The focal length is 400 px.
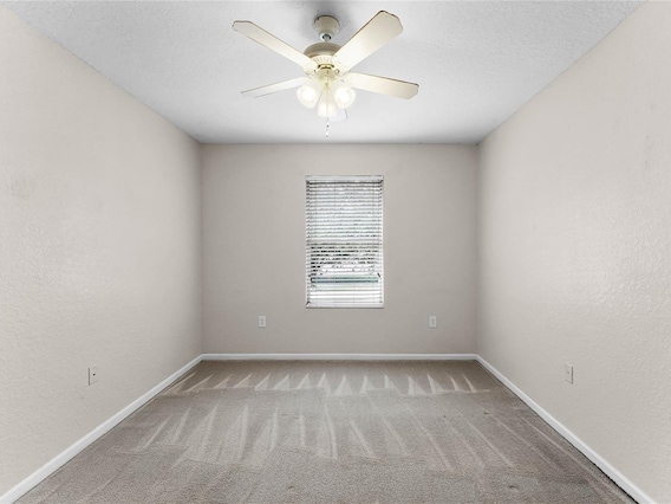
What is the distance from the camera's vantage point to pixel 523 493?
1981mm

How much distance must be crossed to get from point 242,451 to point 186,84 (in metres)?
2.50

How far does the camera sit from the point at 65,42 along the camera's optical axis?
2.35 meters

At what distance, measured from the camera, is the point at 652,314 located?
184 cm

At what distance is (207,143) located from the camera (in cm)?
452

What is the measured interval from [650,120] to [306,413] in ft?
9.12

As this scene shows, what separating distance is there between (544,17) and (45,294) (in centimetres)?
305

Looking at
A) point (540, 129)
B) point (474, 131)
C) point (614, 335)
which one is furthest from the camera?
point (474, 131)

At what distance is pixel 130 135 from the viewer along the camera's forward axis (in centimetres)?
313

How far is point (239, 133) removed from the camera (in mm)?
4069

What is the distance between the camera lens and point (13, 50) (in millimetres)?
2077

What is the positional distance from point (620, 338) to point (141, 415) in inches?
126

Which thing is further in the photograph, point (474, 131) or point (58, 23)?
point (474, 131)

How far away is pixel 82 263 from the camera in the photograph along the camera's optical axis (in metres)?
2.57

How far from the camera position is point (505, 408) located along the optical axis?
3052 mm

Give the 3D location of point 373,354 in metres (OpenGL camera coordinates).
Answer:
(0.43, -1.15, -4.46)

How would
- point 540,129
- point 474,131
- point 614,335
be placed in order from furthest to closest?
point 474,131, point 540,129, point 614,335

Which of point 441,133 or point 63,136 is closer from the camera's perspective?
point 63,136

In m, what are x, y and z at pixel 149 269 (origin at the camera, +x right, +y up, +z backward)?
(-1.55, -0.14, -3.40)

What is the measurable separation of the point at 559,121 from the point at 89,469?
364 cm

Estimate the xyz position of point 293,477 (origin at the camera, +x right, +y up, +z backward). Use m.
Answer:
(-0.23, -1.22, -2.17)

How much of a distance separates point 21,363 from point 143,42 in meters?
1.86

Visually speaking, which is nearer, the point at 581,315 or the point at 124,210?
the point at 581,315
